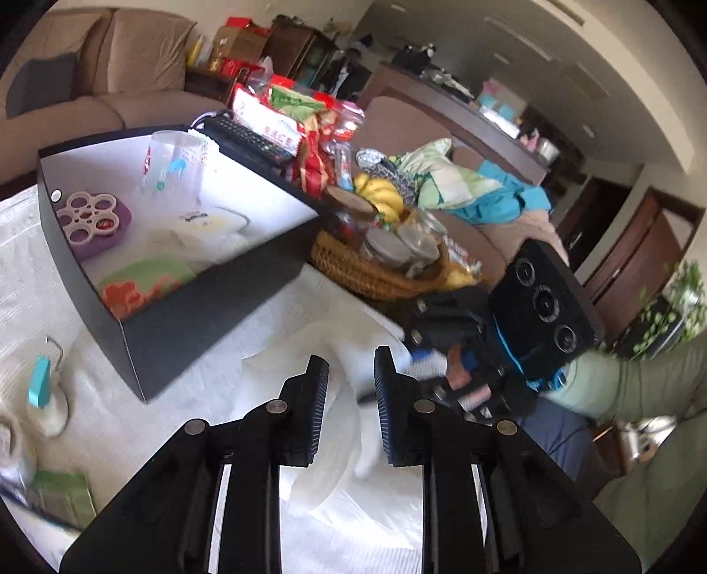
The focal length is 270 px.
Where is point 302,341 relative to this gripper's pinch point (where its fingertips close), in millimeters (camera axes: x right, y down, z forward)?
(-29, -2, 26)

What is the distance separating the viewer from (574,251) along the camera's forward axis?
2.922 m

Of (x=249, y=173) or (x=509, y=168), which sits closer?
(x=249, y=173)

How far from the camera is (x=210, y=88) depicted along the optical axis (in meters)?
1.026

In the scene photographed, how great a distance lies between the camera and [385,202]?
0.563 metres

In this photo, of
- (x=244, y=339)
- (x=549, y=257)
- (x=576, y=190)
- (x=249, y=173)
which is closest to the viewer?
(x=549, y=257)

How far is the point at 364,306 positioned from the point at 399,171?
113.6 centimetres

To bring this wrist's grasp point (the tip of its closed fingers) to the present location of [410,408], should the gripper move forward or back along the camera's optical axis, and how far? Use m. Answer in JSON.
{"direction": "back", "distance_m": 0.050}

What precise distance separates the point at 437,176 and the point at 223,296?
4.116 ft

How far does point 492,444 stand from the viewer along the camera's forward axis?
6.1cm

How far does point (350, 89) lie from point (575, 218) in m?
3.598

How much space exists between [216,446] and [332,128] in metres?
0.572

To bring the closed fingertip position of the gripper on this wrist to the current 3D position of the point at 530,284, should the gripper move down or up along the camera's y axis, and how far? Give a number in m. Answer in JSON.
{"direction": "up", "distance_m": 0.036}

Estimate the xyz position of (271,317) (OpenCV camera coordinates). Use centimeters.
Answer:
(-9.7, 3.8, 32.0)

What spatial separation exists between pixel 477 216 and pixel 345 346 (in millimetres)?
1398

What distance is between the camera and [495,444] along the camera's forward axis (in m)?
0.060

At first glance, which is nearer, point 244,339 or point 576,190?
point 244,339

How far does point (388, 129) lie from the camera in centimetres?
147.8

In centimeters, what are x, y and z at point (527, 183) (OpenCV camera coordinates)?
(127.0, -74.1, 157.6)

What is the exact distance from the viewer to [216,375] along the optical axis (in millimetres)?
232

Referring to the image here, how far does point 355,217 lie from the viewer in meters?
0.414

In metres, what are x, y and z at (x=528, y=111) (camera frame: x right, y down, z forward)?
(2.590, -2.570, 2.767)

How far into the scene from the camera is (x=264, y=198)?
0.353 meters

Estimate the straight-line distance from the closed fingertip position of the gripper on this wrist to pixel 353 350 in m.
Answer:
0.032

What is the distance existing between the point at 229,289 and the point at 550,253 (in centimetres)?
23.6

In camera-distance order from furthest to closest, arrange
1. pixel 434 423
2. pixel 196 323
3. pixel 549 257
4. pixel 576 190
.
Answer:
1. pixel 576 190
2. pixel 196 323
3. pixel 549 257
4. pixel 434 423

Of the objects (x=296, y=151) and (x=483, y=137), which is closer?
(x=296, y=151)
